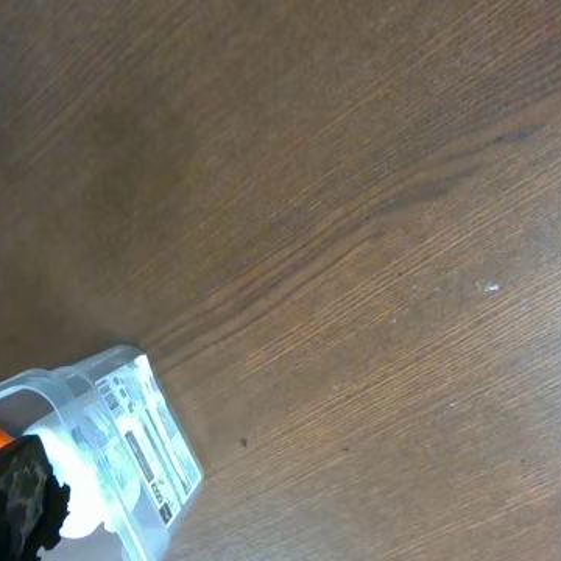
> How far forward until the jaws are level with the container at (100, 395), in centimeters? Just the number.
15
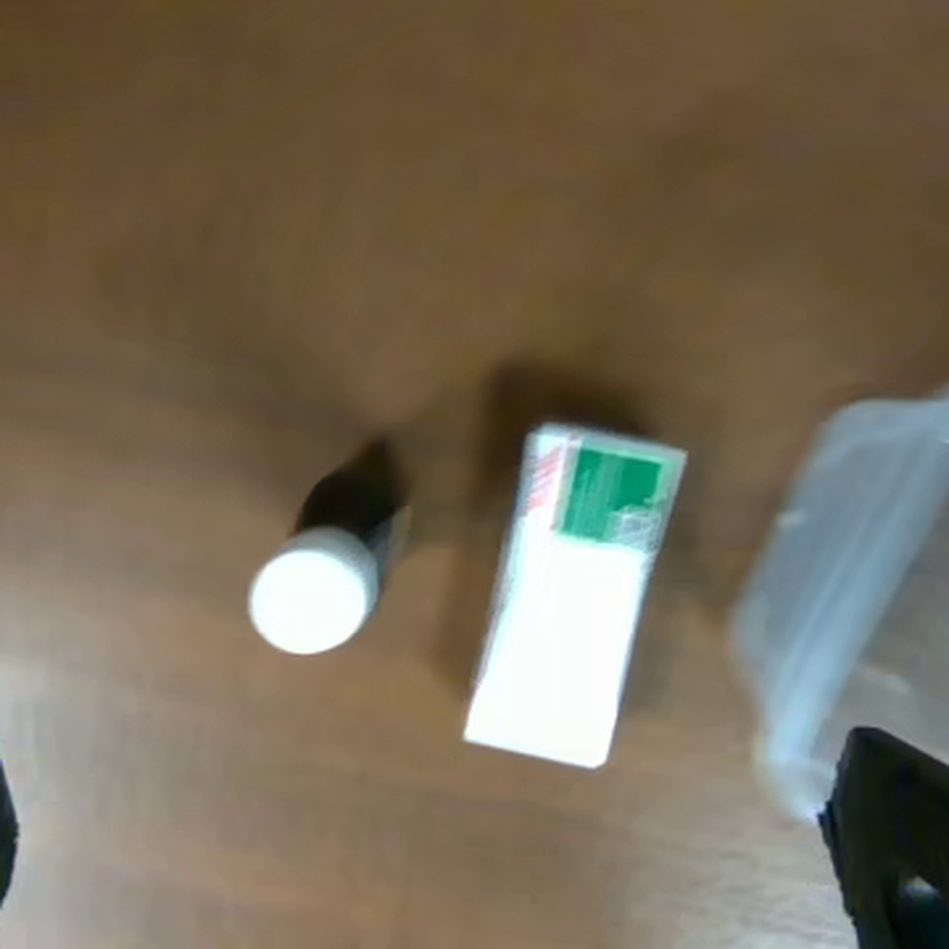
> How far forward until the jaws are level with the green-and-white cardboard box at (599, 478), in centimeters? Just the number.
20
